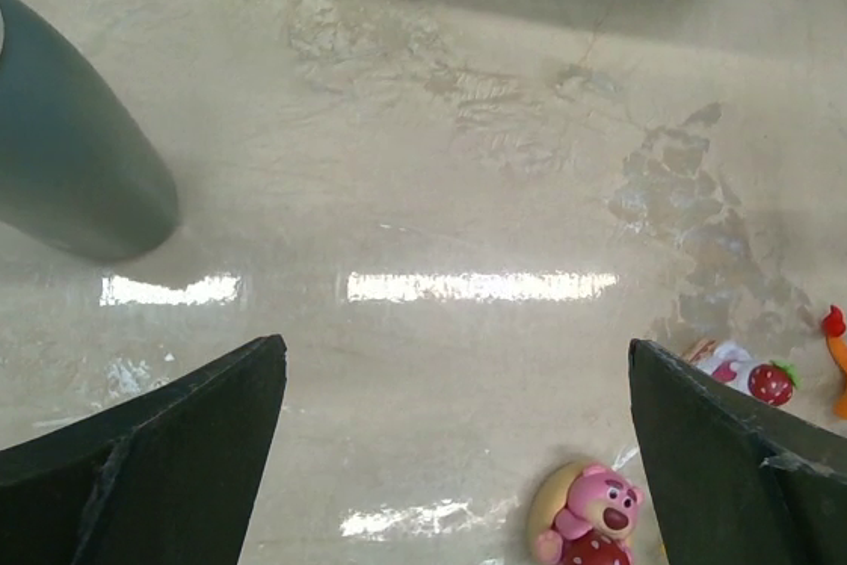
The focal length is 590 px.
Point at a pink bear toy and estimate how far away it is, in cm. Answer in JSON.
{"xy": [603, 503], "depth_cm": 28.4}
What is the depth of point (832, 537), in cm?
6.2
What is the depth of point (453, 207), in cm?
32.8
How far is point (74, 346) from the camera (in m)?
0.264
